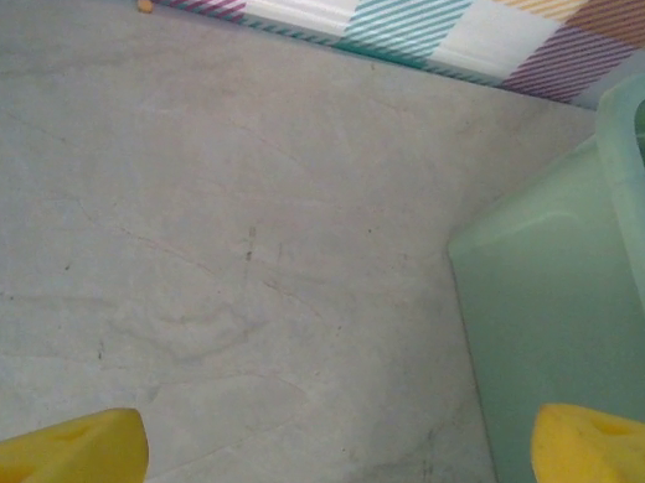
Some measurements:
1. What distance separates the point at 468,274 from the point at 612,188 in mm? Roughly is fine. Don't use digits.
one hundred sixty-one millimetres
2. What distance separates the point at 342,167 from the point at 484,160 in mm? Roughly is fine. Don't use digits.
one hundred forty-two millimetres
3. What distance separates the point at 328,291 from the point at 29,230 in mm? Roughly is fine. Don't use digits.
two hundred two millimetres
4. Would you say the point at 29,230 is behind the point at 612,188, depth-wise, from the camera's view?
yes
